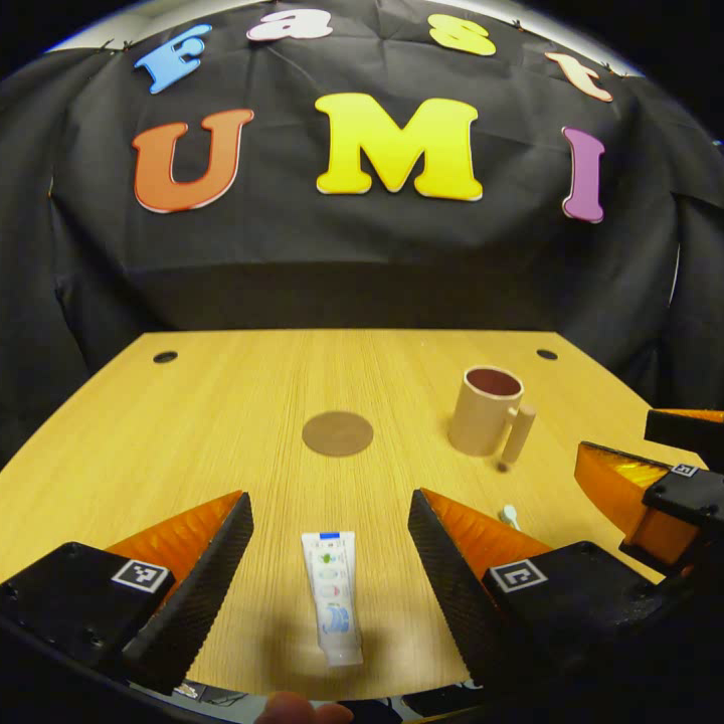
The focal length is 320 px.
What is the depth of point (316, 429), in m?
0.39
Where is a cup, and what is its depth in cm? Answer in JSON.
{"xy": [489, 408], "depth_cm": 31.3}
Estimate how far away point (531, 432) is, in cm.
37.8
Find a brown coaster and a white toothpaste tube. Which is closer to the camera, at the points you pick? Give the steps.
Brown coaster: pixel (337, 430), depth ≈ 39.3 cm
White toothpaste tube: pixel (328, 546), depth ≈ 24.1 cm
Depths: 24.1 < 39.3
Closer to the camera: white toothpaste tube
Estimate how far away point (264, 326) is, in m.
0.67
